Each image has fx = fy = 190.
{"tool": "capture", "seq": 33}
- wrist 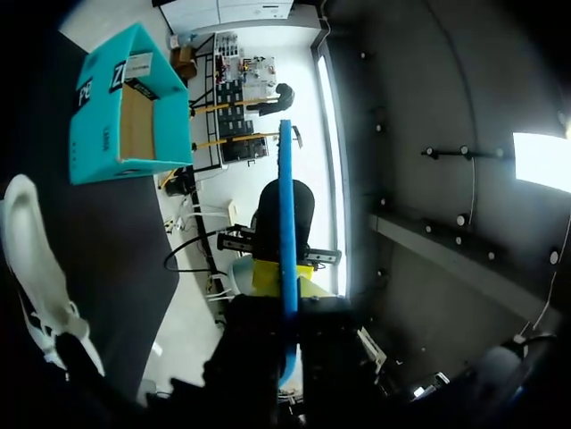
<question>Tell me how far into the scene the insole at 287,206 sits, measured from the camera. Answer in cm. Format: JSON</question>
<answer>{"value_cm": 9.4}</answer>
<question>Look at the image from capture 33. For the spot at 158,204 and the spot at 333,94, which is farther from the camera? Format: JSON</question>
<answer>{"value": "spot at 333,94"}</answer>
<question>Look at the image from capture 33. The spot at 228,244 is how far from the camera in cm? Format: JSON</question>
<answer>{"value_cm": 20.5}</answer>
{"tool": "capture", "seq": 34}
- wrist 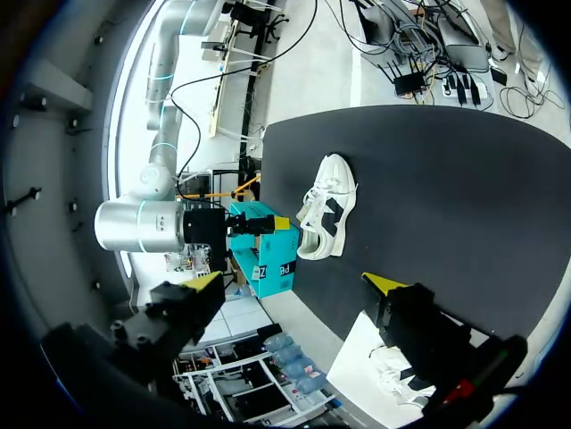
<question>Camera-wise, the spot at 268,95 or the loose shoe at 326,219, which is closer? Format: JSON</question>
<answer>{"value": "loose shoe at 326,219"}</answer>
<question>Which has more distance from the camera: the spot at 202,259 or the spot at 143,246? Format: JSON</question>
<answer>{"value": "spot at 202,259"}</answer>
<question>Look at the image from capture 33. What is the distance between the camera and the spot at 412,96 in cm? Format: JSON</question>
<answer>{"value_cm": 197.0}</answer>
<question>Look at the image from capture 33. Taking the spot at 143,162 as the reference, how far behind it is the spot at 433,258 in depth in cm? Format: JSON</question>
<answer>{"value_cm": 159.1}</answer>
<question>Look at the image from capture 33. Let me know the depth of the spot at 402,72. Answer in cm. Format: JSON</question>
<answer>{"value_cm": 193.9}</answer>
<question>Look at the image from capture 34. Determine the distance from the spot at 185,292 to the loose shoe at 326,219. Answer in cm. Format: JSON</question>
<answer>{"value_cm": 43.3}</answer>
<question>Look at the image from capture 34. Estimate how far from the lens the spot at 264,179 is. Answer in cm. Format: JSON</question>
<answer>{"value_cm": 92.9}</answer>
